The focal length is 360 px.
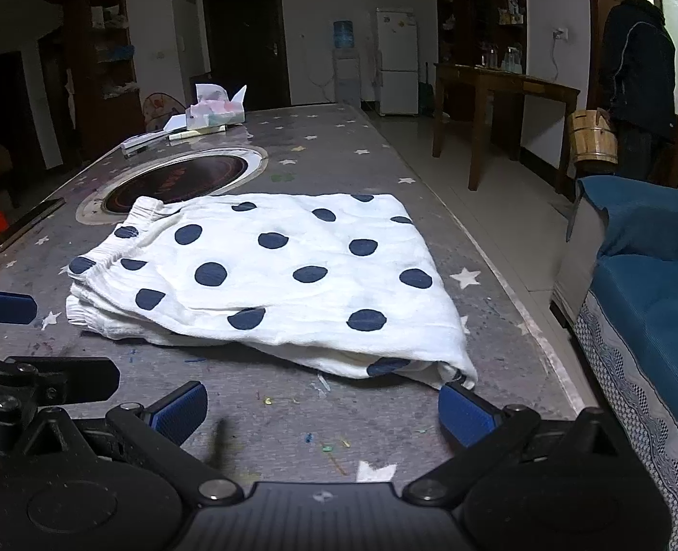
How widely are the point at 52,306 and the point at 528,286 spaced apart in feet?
4.922

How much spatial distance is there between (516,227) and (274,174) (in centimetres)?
166.9

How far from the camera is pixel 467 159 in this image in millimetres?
2710

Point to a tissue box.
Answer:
[214, 108]

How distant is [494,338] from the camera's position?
0.201 meters

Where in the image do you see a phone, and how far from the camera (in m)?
[24, 224], 0.412 m

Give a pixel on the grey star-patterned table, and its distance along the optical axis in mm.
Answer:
(371, 157), 506 mm

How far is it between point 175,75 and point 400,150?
8.981 feet

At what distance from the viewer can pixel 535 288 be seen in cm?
131.3

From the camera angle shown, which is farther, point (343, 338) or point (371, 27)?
point (371, 27)

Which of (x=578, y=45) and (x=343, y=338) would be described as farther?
(x=578, y=45)

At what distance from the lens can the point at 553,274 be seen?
4.551ft

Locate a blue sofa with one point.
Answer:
[651, 301]

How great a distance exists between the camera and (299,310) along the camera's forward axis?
187mm

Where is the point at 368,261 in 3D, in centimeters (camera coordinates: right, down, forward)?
(1.8, -0.9, 22.7)

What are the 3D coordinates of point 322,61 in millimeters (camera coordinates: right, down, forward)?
(-188, -2859, 4166)

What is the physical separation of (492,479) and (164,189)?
52.8cm

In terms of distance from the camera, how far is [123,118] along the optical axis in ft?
10.542

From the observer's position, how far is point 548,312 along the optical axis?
1.188m

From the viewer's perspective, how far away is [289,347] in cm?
18.0

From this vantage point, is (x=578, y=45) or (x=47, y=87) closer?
(x=578, y=45)

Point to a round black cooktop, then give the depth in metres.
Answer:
[178, 183], 0.481 metres
